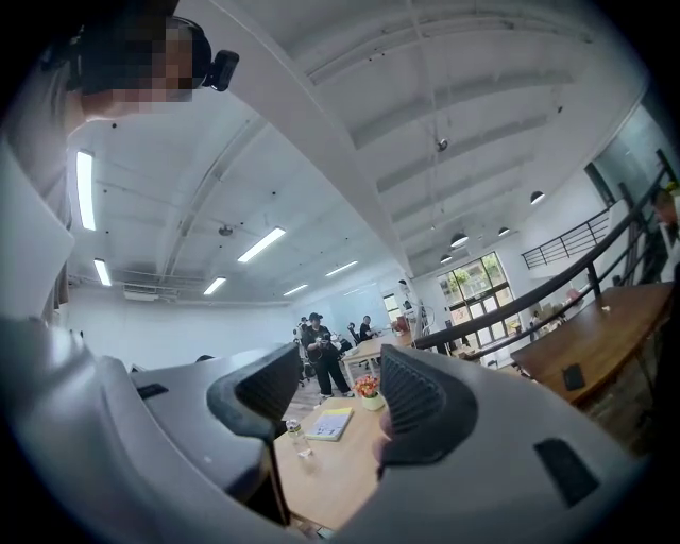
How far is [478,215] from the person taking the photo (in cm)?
463.6

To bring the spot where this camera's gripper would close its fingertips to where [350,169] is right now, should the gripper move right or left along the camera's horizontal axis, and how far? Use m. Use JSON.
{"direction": "right", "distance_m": 0.061}

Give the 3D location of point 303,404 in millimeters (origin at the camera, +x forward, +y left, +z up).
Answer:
(2427, 714, -2518)

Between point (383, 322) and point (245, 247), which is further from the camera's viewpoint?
point (383, 322)

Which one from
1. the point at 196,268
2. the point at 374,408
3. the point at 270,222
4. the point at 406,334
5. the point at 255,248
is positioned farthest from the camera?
the point at 196,268

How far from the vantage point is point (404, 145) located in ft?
7.55

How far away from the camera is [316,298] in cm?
644.6

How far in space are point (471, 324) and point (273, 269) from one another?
224.62 inches

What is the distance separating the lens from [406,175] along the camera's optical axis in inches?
115.46

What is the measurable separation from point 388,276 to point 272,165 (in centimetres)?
478.2

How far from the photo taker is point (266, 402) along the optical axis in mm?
59

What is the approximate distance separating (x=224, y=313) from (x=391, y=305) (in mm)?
5802

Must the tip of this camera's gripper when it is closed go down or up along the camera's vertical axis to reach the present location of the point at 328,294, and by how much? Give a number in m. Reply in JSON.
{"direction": "down", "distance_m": 0.954}

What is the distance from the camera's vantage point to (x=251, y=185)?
2.29 m

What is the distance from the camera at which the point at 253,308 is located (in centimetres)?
575.1

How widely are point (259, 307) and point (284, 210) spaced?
4514 mm

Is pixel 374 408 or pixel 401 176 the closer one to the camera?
pixel 374 408

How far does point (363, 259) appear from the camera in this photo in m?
5.95

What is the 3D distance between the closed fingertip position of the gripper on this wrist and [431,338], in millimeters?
1104

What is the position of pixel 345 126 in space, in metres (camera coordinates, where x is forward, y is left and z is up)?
(1.828, -0.059, 2.014)

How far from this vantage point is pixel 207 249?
326.1 cm

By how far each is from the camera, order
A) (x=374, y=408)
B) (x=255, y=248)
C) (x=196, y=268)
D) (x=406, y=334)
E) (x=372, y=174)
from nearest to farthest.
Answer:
(x=374, y=408)
(x=406, y=334)
(x=255, y=248)
(x=372, y=174)
(x=196, y=268)

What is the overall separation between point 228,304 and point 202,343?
1.64 m

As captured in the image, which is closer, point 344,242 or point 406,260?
point 406,260

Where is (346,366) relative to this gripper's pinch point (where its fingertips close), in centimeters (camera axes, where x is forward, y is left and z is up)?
(195.6, -8.1, -131.4)

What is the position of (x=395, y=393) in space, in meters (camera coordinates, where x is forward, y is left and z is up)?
(0.070, -0.028, -0.065)

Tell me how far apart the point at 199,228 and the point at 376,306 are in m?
5.37
